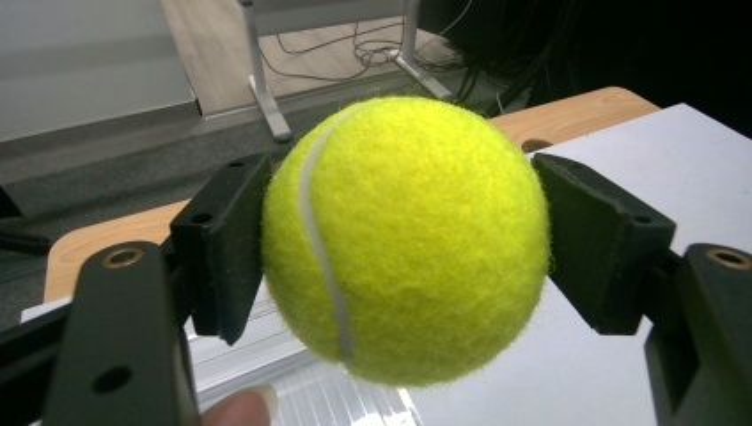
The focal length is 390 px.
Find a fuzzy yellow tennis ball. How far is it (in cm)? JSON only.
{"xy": [405, 242], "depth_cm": 7.7}
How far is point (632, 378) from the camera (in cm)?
27.8
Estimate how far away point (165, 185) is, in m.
1.387
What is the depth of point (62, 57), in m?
1.374
